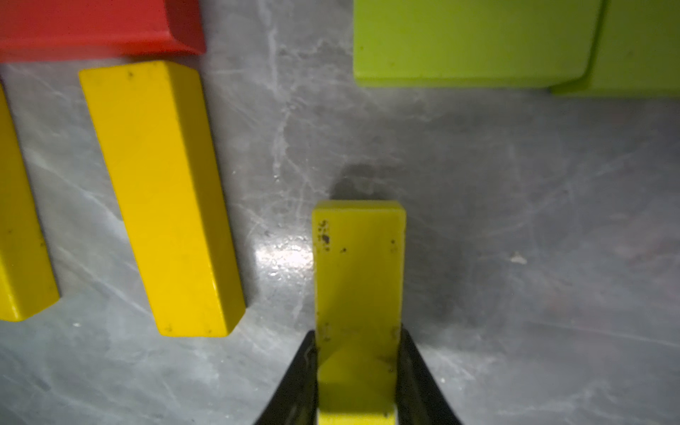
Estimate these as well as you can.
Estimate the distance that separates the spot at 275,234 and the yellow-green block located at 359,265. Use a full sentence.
Measured in 3D, the distance from the spot at 275,234 to the yellow-green block located at 359,265 is 4.1 cm.

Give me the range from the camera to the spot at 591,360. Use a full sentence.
The range from the camera to the spot at 591,360 is 9.8 cm.

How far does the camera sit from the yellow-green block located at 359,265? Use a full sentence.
From the viewpoint of this photo, the yellow-green block located at 359,265 is 7.1 cm away.

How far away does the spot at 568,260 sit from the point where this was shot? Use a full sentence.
The camera is separated from the spot at 568,260 by 8.8 cm.

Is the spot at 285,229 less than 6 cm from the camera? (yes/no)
no

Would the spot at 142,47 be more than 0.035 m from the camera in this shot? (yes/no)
yes

